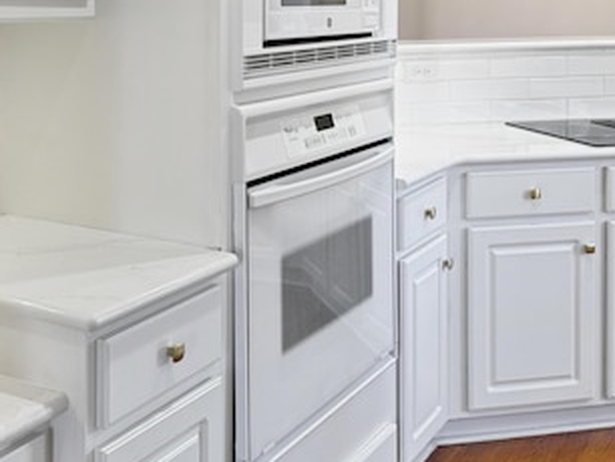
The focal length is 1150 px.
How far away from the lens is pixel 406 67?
4054 mm

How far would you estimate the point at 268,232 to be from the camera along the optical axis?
2.18 meters

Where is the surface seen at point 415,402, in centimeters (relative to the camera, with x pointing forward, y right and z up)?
(312, 29, -46)

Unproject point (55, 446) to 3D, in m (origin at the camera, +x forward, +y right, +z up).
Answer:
(1.68, -0.37, -0.32)

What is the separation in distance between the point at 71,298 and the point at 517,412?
219 centimetres

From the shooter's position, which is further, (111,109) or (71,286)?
(111,109)

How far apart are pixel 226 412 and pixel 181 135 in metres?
0.51

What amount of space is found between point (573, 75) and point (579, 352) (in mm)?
1180

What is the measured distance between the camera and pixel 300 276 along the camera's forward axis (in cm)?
233

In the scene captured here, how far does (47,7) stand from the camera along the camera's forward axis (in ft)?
6.27

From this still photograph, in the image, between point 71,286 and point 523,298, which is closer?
point 71,286

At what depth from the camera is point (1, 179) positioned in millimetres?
2297

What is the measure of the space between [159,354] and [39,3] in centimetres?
62

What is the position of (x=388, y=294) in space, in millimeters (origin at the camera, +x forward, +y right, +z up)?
(2852, 199, -156)

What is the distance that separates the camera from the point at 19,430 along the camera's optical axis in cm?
157

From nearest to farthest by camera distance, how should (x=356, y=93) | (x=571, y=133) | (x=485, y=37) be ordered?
(x=356, y=93) < (x=571, y=133) < (x=485, y=37)

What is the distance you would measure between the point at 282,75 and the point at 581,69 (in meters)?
2.35

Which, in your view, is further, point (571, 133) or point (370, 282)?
point (571, 133)

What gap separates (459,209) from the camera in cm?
337

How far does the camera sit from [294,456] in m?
2.40

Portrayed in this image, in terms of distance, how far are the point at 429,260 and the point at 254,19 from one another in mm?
1262

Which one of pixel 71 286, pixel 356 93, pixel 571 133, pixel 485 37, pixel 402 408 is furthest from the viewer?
pixel 485 37

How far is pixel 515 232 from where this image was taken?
3.44 metres
